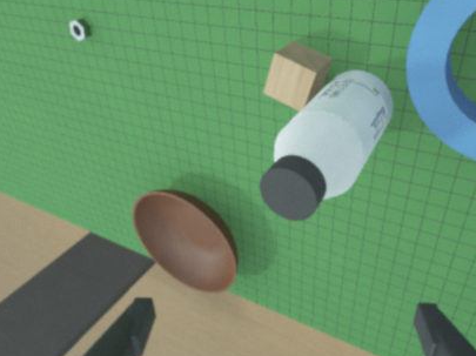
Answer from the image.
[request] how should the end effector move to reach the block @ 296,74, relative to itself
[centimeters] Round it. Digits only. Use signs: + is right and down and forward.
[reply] 1, -3, 15
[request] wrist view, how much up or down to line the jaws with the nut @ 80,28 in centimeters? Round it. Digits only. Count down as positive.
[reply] -4
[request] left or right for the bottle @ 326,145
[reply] right
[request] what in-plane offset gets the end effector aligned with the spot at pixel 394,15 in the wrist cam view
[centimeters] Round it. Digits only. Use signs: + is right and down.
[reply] 6, -7
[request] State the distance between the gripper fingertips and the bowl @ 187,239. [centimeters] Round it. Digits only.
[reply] 33
